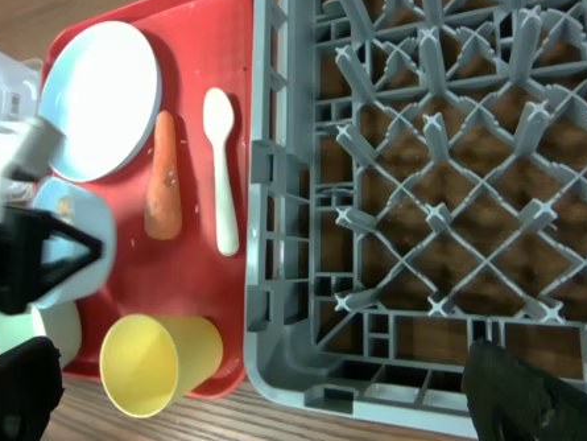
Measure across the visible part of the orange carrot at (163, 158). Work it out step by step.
Physical size ~ 13.0 cm
Edge pixels: (163, 111), (163, 239)
Apparent size = 239 - 111 = 128 px
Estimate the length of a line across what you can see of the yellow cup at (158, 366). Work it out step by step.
Physical size ~ 9.8 cm
Edge pixels: (99, 366), (219, 366)
Apparent size = 219 - 99 = 120 px
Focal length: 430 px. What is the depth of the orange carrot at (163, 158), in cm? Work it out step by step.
Depth = focal length * physical size / apparent size = 430 * 13.0 / 128 = 43.7 cm
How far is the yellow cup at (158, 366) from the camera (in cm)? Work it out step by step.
Depth = focal length * physical size / apparent size = 430 * 9.8 / 120 = 35.1 cm
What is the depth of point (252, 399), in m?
0.37
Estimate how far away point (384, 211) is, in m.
0.32
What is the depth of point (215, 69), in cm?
42.8
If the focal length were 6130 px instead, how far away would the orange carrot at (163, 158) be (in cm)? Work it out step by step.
Depth = focal length * physical size / apparent size = 6130 * 13.0 / 128 = 622.6 cm
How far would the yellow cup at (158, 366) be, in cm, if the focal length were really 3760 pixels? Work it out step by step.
Depth = focal length * physical size / apparent size = 3760 * 9.8 / 120 = 307.1 cm
